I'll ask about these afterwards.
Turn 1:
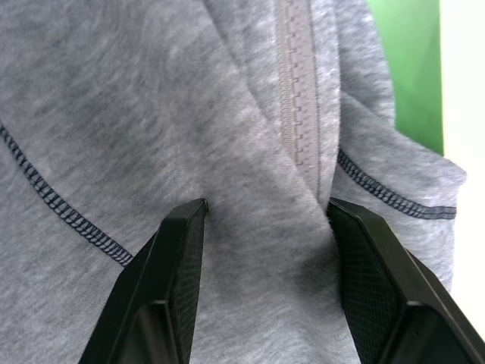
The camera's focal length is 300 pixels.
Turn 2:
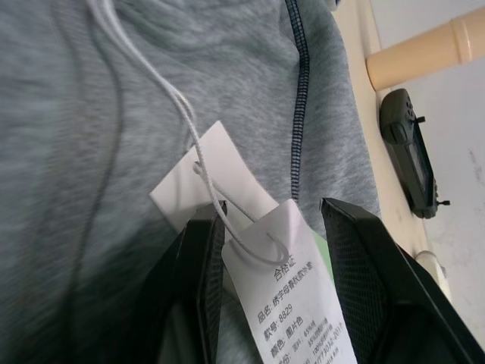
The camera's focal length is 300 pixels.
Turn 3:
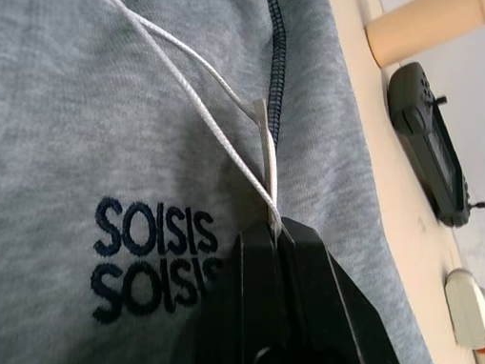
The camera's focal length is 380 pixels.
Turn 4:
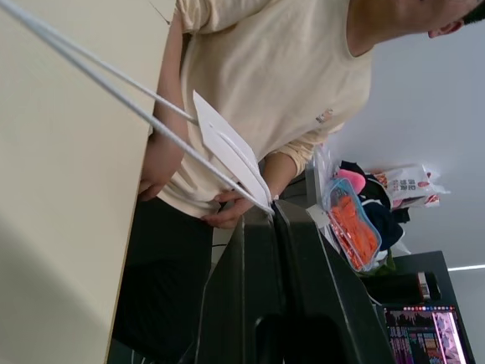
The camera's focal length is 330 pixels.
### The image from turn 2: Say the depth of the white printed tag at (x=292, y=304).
It's about 10.0 centimeters away.

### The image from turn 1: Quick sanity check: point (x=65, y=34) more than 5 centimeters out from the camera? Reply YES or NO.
YES.

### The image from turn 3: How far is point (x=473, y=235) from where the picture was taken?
Approximately 56.6 centimeters.

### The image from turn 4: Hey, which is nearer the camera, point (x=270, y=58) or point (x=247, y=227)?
Pretty sure it's point (x=247, y=227).

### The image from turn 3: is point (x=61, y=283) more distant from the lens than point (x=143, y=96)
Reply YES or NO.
NO.

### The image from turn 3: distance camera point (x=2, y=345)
It's about 6.0 centimeters away.

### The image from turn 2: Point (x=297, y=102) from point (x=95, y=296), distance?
roughly 13.4 centimeters

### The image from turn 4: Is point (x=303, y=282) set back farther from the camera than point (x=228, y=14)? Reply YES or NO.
NO.

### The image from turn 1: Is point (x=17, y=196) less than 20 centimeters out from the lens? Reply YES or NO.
YES.

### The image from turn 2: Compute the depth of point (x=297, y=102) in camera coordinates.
I'd say 16.2 centimeters.

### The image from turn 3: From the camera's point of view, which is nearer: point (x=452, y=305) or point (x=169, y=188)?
Point (x=169, y=188), by the look of it.

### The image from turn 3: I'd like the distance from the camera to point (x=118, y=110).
It's roughly 9.0 centimeters from the lens.

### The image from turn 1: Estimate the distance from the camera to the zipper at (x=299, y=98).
8.0 centimeters or so.

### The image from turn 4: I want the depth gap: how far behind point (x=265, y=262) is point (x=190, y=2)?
It's 48.2 centimeters deeper.

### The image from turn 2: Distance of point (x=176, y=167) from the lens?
The depth is 9.5 centimeters.

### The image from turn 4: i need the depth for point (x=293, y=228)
I'd say 7.5 centimeters.

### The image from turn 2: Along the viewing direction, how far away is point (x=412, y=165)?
It's about 40.8 centimeters away.

